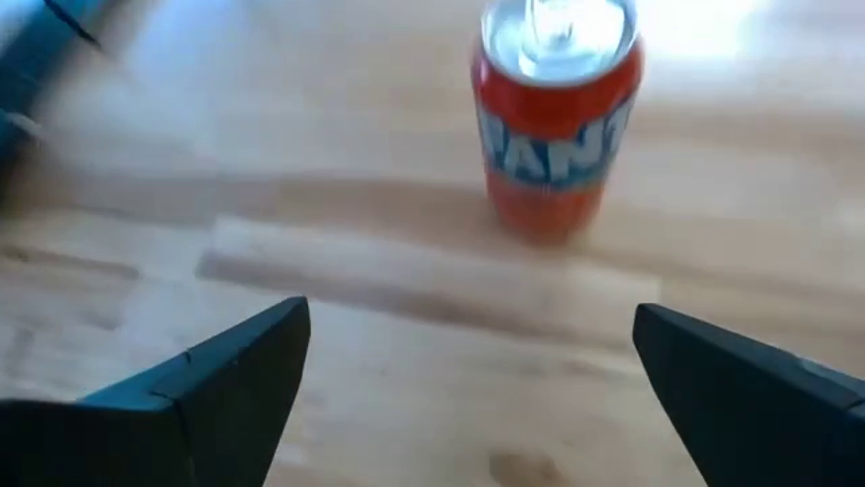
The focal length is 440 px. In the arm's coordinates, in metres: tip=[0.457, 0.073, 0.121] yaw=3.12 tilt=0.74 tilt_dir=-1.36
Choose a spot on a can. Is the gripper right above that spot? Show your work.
Can: at (556, 115)
Where the gripper would land: (510, 366)
Gap right in the image: about 0.025 m
Gap up in the image: about 0.074 m
Image right, in the arm's axes = (cos(yaw), sin(yaw)) = (cos(3.12), sin(3.12)) = (-1.000, 0.022)
Image up, in the arm's axes = (-sin(yaw), cos(yaw)) = (-0.022, -1.000)
Move = gap right * image right + gap up * image up = 0.025 * (-1.000, 0.022) + 0.074 * (-0.022, -1.000) = (-0.027, -0.073) m
New position = tip + move = (0.457, 0.073) + (-0.027, -0.073) = (0.430, 0.000) m
Length of the move = sqrt((-0.027)^2 + (-0.073)^2) = 0.078 m
Lined up (within 0.02 m)? 0.078 >= 0.02, so no
